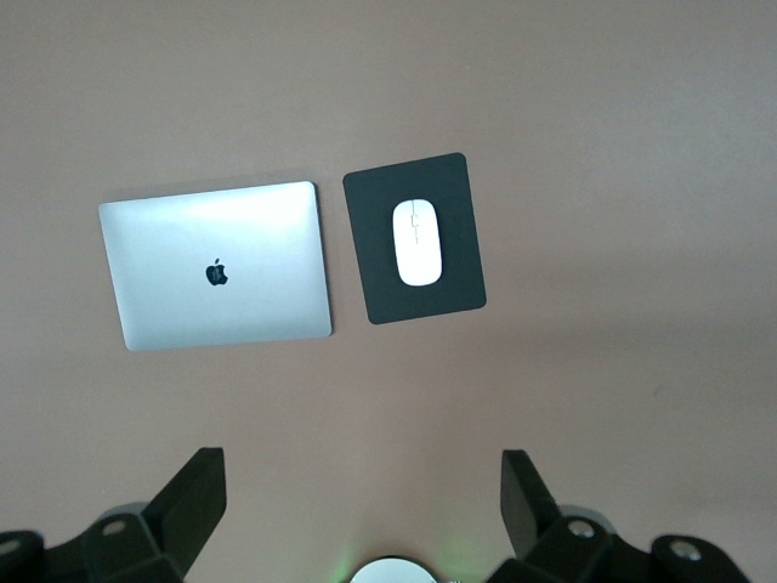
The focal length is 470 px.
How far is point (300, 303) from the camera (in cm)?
65.0
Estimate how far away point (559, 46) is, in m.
0.58
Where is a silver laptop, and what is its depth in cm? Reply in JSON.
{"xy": [222, 266], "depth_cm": 64.7}
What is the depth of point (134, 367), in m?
0.69
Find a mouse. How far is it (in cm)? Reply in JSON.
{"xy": [417, 231], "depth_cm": 61.7}
